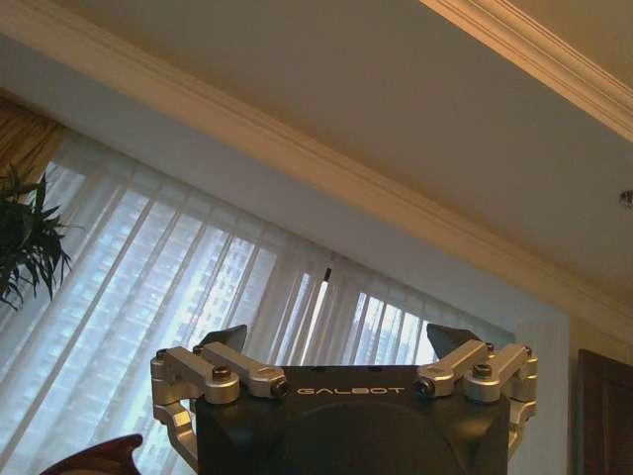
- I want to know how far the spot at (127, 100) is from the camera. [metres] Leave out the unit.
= 1.86
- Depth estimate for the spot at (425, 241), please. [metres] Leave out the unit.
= 2.17
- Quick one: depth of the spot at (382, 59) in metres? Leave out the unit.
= 1.47
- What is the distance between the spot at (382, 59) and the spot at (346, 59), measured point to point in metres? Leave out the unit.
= 0.14
